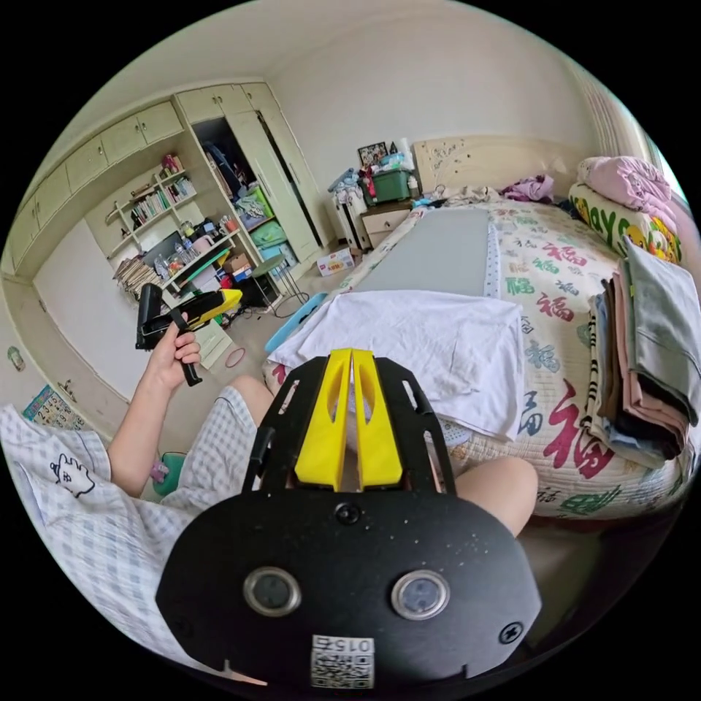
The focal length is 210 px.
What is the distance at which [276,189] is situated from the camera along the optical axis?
7.495 feet

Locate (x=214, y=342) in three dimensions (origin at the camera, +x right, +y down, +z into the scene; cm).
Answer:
(-170.8, -17.9, 221.8)

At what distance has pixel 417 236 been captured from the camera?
127.1 centimetres

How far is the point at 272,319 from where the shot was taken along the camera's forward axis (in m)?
2.447

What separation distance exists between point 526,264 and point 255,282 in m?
2.751

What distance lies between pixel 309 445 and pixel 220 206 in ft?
10.392

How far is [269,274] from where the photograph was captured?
2586 millimetres

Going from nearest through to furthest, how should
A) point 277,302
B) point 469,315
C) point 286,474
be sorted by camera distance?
point 286,474 < point 469,315 < point 277,302

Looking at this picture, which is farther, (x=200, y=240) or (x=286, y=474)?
(x=200, y=240)

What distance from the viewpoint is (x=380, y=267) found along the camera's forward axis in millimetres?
1077

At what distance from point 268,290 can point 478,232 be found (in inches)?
100.91

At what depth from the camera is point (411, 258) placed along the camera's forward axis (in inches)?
41.21

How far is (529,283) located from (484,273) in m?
0.211

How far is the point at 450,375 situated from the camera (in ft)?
1.725

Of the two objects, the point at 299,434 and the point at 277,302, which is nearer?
the point at 299,434

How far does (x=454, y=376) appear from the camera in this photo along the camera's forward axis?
52.0cm

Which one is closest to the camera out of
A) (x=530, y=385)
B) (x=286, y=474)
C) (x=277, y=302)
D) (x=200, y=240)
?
(x=286, y=474)

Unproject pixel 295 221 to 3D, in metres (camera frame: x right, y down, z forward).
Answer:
(-0.879, -2.086, 2.715)

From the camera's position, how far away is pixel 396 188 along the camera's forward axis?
2.039 m

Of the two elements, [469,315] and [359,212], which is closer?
[469,315]

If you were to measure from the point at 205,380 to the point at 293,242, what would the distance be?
7.633 ft

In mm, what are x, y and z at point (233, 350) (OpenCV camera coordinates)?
(-1471, -80, 2302)

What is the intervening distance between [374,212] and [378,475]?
2843 millimetres
